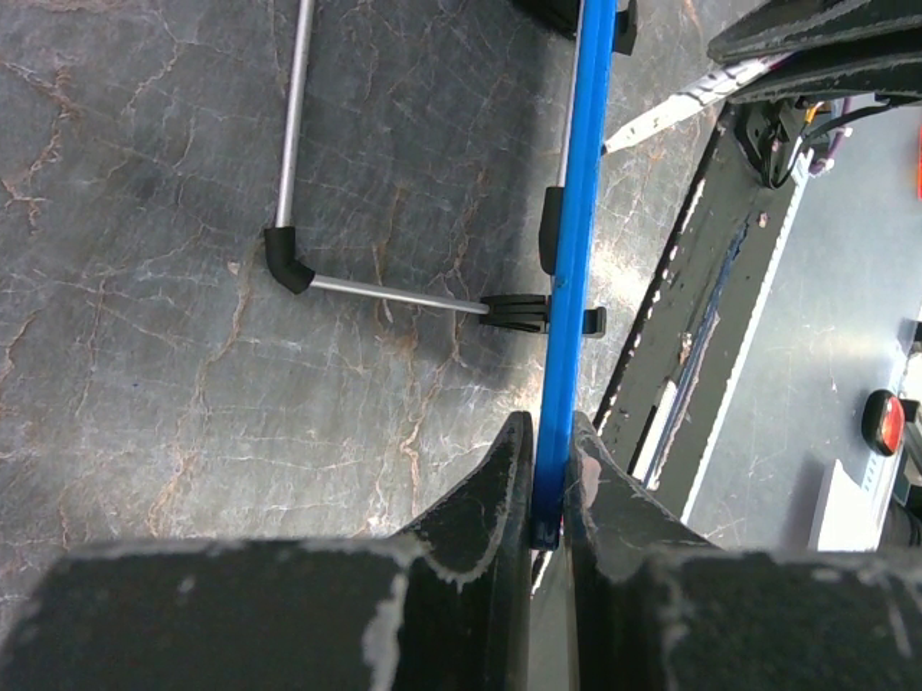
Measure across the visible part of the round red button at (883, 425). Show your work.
True span ≈ 7.4 cm
Opposite edges: (883, 389), (883, 455)
Span in pixels = 455 − 389 = 66 px
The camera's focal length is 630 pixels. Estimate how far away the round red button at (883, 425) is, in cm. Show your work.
Depth = focal length × true span ÷ span in pixels = 630 × 7.4 ÷ 66 = 70.6 cm
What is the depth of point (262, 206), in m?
0.23
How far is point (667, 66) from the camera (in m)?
0.39
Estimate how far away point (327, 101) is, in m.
0.24
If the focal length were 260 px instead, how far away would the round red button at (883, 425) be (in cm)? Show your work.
Depth = focal length × true span ÷ span in pixels = 260 × 7.4 ÷ 66 = 29.2 cm
